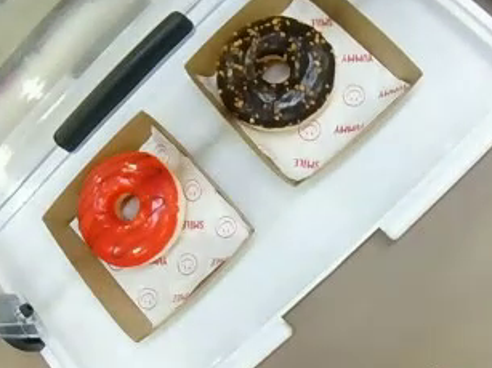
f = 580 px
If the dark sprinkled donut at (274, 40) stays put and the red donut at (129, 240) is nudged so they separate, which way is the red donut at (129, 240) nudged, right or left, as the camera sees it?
left
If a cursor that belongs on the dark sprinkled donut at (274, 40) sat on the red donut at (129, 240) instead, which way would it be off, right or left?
left
